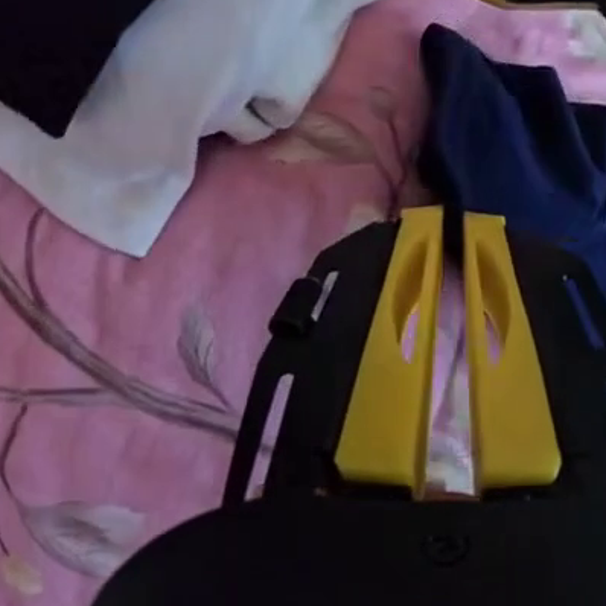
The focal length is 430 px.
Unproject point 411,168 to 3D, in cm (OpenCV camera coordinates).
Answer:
(5.3, -6.7, 20.4)

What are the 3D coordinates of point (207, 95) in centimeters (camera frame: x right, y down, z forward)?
(-3.4, -6.4, 13.0)

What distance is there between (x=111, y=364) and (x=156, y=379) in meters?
0.02

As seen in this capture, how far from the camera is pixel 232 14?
11.8cm

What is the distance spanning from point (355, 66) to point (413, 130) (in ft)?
0.15

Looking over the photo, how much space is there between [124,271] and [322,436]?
12.3 centimetres

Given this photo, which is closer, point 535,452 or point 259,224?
point 535,452

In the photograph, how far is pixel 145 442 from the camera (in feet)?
0.55

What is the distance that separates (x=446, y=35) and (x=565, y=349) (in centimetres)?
21.1

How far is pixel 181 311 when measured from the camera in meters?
0.17

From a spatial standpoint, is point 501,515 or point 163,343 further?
point 163,343

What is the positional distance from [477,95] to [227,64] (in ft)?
0.48

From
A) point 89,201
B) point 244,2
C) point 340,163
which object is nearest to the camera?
point 244,2

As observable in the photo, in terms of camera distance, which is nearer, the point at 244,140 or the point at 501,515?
the point at 501,515

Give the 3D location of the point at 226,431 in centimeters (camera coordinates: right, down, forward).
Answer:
(-3.2, 5.0, 17.1)

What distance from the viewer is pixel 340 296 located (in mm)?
95

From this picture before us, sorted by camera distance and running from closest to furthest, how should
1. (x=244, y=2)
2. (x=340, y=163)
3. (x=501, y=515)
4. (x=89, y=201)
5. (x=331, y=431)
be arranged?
1. (x=501, y=515)
2. (x=331, y=431)
3. (x=244, y=2)
4. (x=89, y=201)
5. (x=340, y=163)

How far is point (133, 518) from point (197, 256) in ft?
0.35

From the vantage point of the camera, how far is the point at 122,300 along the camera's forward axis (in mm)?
166

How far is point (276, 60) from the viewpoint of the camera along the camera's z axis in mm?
139

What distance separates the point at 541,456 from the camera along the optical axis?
60 mm

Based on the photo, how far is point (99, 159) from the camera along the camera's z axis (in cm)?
14.7

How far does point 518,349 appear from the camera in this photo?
0.244ft
